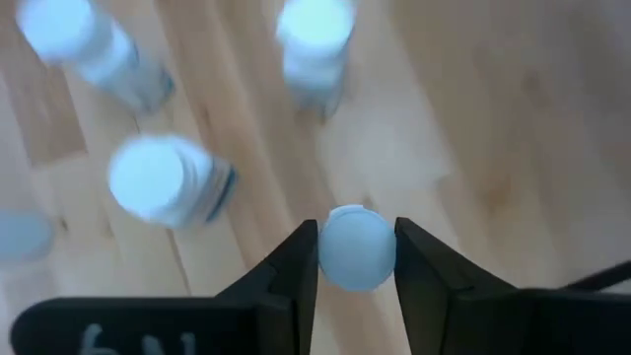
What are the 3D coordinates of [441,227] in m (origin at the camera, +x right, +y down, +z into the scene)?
(0.089, 0.034, 0.237)

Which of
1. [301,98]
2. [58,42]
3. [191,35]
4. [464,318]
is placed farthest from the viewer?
[191,35]

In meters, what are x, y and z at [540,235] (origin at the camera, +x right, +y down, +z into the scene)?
(0.162, 0.040, 0.235)

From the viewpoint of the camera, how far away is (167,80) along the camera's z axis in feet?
0.808

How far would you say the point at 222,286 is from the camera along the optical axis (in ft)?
0.776

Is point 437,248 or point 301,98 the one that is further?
point 301,98

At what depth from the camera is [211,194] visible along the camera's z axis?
0.652 ft

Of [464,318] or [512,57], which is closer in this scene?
[464,318]

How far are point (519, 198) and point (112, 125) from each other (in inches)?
12.51

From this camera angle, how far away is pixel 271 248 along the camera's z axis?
239 mm

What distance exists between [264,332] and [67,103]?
0.293m

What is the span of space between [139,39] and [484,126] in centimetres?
28.2

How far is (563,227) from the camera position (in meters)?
0.236

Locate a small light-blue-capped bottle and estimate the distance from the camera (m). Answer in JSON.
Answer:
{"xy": [356, 248], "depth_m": 0.098}

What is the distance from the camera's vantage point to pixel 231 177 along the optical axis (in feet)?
0.757

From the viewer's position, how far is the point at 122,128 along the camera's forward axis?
0.251 metres

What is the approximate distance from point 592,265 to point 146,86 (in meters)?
0.346

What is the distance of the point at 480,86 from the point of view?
24.7cm
